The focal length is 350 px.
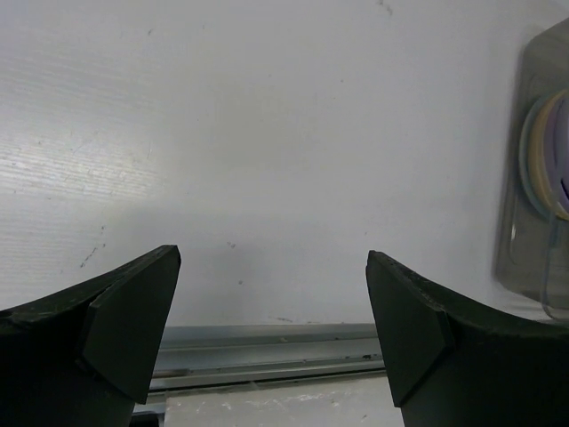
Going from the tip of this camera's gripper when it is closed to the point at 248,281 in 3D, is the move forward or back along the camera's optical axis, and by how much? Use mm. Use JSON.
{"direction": "forward", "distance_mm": 213}

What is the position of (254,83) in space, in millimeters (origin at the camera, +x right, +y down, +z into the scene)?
(-30, -137, 356)

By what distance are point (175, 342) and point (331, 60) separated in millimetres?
340

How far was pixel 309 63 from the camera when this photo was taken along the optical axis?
380 mm

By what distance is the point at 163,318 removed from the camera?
0.438 feet

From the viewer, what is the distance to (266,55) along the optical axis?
360 mm

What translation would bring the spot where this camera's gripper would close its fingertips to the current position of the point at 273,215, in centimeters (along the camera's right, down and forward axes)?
(-0.6, -1.8, 22.1)

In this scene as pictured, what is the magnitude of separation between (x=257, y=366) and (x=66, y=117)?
11.80 inches

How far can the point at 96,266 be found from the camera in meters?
0.31

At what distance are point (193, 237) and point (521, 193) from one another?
1.593ft

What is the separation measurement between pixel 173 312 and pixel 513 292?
19.57 inches

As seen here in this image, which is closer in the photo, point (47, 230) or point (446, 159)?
point (47, 230)

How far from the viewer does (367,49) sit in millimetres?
409

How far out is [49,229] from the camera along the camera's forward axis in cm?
29.2

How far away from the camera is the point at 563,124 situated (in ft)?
1.53

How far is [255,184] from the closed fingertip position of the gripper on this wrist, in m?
0.22

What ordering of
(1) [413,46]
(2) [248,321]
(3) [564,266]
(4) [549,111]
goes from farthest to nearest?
(3) [564,266] → (4) [549,111] → (1) [413,46] → (2) [248,321]

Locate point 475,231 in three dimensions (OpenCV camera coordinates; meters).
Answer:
(0.270, 0.021, 0.491)

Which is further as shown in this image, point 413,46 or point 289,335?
point 413,46

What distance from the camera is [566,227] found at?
1.889 feet

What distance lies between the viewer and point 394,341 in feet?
0.36

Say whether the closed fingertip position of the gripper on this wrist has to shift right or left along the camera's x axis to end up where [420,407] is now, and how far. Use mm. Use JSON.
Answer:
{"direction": "right", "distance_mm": 41}

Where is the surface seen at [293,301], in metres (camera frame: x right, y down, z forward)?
(0.010, 0.093, 0.384)

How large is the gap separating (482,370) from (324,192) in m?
0.34

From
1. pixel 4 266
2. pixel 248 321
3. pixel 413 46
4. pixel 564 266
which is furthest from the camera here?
pixel 564 266

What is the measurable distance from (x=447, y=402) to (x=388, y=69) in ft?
1.37

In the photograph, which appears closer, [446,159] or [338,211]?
[338,211]
